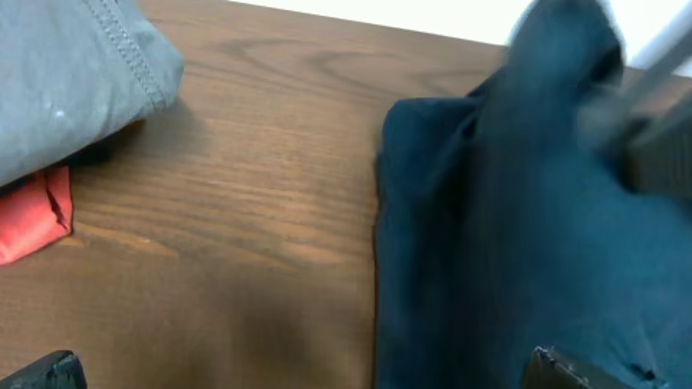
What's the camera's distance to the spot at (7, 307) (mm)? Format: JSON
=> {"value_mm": 247}
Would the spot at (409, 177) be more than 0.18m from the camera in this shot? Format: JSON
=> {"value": true}
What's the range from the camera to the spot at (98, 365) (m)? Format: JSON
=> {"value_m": 0.240}
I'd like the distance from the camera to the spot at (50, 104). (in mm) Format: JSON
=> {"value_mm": 212}
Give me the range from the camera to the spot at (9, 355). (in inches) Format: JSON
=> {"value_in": 9.1}
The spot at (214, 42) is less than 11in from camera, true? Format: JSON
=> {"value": false}
